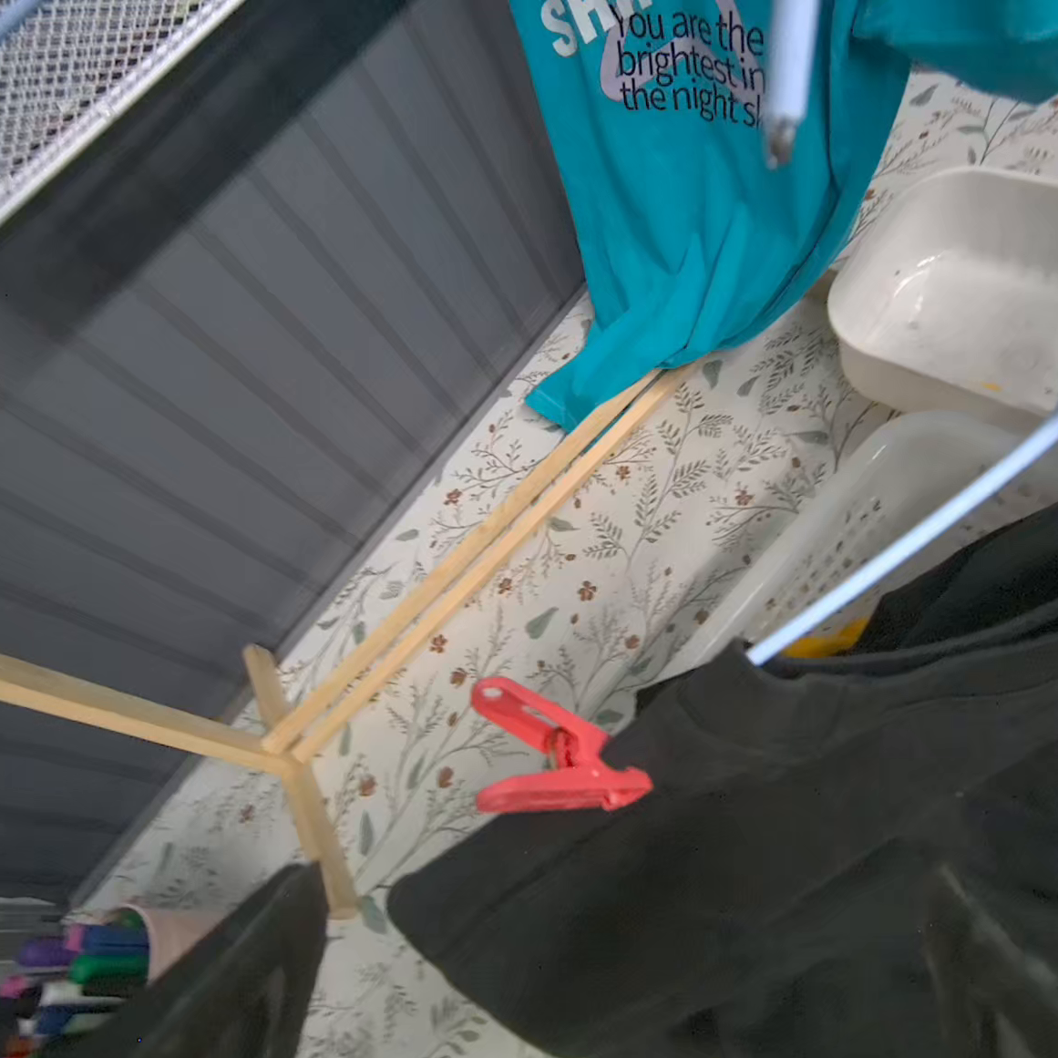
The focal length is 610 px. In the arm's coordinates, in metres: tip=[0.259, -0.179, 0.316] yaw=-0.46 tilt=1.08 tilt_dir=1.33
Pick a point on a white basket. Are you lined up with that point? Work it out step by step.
White basket: pixel (36, 93)
Where the gripper would land if lowered straight down: (764, 926)
Gap right in the image ≈ -0.257 m
Gap up in the image ≈ 0.309 m
Image right, in the arm's axes = (cos(yaw), sin(yaw)) = (cos(-0.46), sin(-0.46)) = (0.896, -0.444)
Image up, in the arm's axes = (-sin(yaw), cos(yaw)) = (0.444, 0.896)
Move = gap right · image right + gap up · image up = -0.257 · (0.896, -0.444) + 0.309 · (0.444, 0.896) = (-0.093, 0.391) m
Goal = tip + move = (0.259, -0.179) + (-0.093, 0.391) = (0.166, 0.212) m
Distance to move = √((-0.093)² + 0.391²) = 0.402 m
Lined up (within 0.02 m)? 0.402 ≥ 0.02, so no
